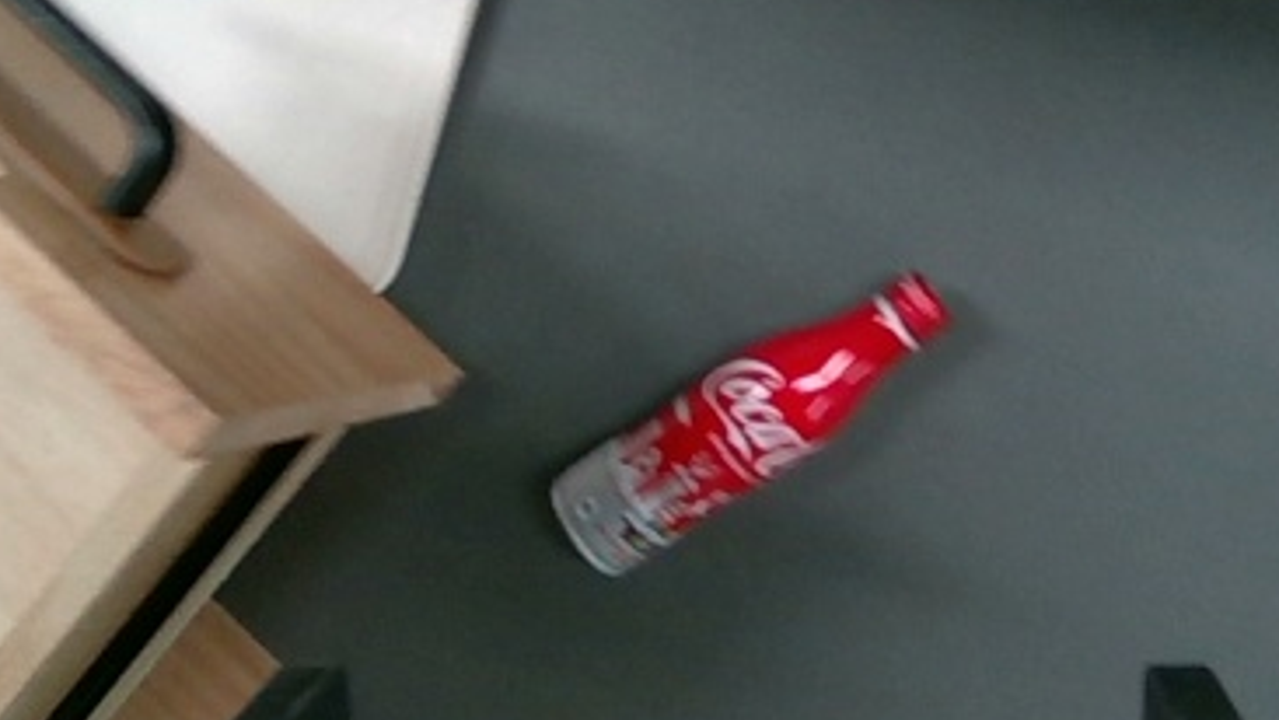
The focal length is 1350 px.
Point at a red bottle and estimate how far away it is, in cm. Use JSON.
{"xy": [767, 410], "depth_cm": 56.8}
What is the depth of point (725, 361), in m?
0.616
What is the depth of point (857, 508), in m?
0.607
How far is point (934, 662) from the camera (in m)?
0.603
